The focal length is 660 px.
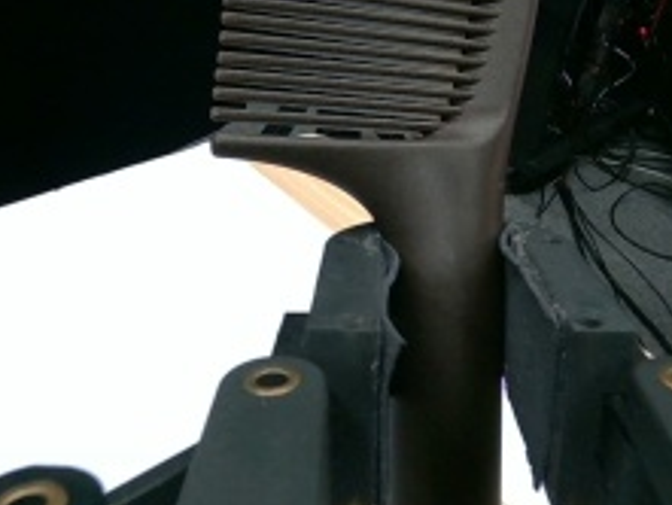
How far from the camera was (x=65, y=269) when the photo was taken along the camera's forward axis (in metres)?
0.38

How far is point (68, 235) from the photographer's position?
1.326 feet

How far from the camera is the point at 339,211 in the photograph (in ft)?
1.45

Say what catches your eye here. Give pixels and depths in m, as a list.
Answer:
- dark brown plastic comb [390,13]: 0.090 m

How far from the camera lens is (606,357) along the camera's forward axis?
6.8 centimetres

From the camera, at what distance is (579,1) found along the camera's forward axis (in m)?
1.43

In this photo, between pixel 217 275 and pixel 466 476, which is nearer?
pixel 466 476

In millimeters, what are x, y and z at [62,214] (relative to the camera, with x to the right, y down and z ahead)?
(-166, -24, 418)

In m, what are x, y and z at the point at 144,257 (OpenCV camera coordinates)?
(-0.110, 0.002, 0.395)

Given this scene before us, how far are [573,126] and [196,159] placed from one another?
142.2cm

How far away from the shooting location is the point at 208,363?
33.7 centimetres

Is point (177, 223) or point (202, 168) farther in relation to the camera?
point (202, 168)

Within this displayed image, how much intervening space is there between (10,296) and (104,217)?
7.7 cm

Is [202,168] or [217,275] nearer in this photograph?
[217,275]

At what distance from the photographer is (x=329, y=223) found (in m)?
0.43

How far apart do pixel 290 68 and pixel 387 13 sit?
0.02m

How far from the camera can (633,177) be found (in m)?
1.69

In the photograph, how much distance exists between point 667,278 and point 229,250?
1275 mm
